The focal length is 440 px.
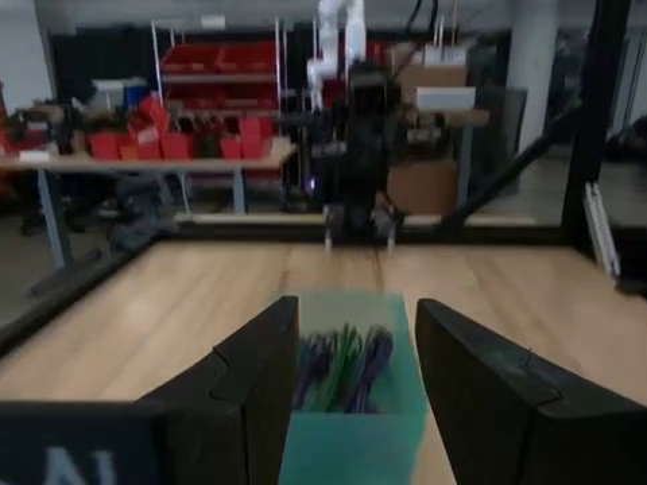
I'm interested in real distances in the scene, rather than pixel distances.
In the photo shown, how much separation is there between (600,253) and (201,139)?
6.468 ft

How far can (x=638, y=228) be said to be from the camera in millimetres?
762

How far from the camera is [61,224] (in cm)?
281.4

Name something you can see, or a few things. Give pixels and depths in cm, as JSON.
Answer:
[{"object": "tray", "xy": [349, 438], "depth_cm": 26.3}]

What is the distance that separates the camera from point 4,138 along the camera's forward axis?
8.201ft

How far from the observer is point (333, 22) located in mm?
2229

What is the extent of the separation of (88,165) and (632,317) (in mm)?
2384

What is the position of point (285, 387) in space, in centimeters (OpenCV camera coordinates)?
(-0.8, 2.9, 8.6)

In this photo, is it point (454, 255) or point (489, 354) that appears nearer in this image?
point (489, 354)

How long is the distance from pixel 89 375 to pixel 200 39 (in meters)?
4.473

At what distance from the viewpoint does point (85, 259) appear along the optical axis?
3012 millimetres

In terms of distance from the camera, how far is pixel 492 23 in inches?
174.49

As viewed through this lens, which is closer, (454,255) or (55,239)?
(454,255)

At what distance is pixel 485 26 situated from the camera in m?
4.441

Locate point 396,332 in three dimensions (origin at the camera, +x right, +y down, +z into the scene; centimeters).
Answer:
(7.0, 8.5, 41.4)

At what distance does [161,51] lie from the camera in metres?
4.343

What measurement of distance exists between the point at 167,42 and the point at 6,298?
2.921 meters

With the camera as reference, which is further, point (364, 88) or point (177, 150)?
point (177, 150)
